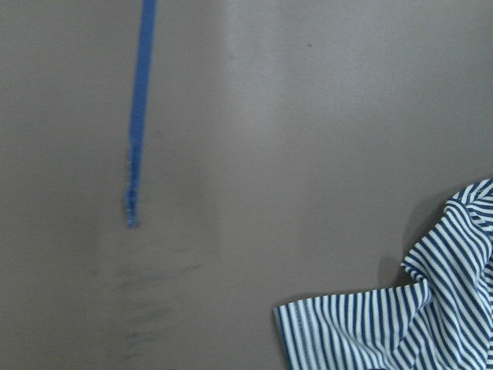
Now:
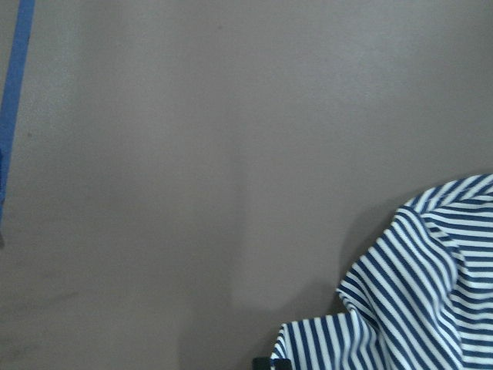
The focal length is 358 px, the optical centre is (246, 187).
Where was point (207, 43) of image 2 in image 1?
[257, 51]
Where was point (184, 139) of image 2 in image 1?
[237, 143]
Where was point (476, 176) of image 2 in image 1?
out of view
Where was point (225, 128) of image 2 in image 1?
[274, 134]
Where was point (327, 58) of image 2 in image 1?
[366, 71]
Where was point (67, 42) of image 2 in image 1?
[123, 43]
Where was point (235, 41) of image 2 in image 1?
[283, 50]
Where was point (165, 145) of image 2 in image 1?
[220, 148]
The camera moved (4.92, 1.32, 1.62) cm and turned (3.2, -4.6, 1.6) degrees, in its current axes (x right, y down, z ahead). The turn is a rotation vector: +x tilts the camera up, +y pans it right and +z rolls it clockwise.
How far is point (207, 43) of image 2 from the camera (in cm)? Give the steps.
In image 1: (257, 51)
Lens distortion: small
Without the rotation = (257, 51) rotated by (-3.2, 4.6, -1.6) degrees = (282, 72)
Parallax in x = 282 - 207 = 75 px
Pixels from centre = 282 - 246 = 36 px
Depth = (focal length * move right - pixels from centre * move ahead) / parallax = (358 * 4.92 - 36 * 1.62) / 75 = (1761.36 - 58.32) / 75 = 1703.04 / 75 = 22.7 cm
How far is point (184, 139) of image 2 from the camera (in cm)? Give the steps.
In image 1: (237, 143)
Lens distortion: small
Without the rotation = (237, 143) rotated by (-3.2, 4.6, -1.6) degrees = (265, 163)
Parallax in x = 265 - 184 = 81 px
Pixels from centre = 265 - 246 = 19 px
Depth = (focal length * move right - pixels from centre * move ahead) / parallax = (358 * 4.92 - 19 * 1.62) / 81 = (1761.36 - 30.78) / 81 = 1730.58 / 81 = 21.4 cm
